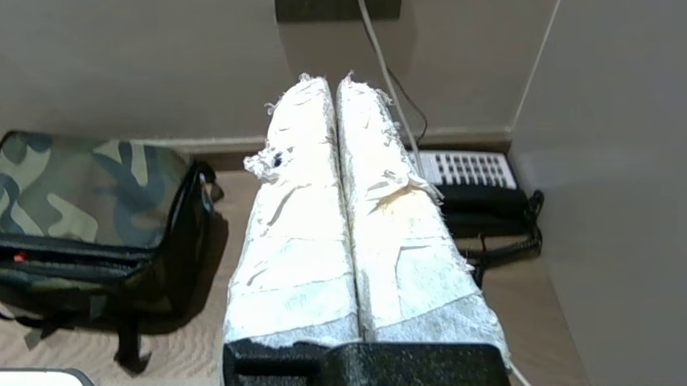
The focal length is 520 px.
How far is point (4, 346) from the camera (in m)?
0.752
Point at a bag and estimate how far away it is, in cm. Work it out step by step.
Location: (80, 201)
Endpoints: (49, 326), (119, 140)
Span in the image = sqrt((119 - 49)^2 + (326 - 140)^2) = 199 px
True span ≈ 29.5 cm
Depth = focal length * true span / span in the image = 520 * 29.5 / 199 = 77.1 cm
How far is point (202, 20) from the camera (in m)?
0.751
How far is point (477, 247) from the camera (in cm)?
81.7
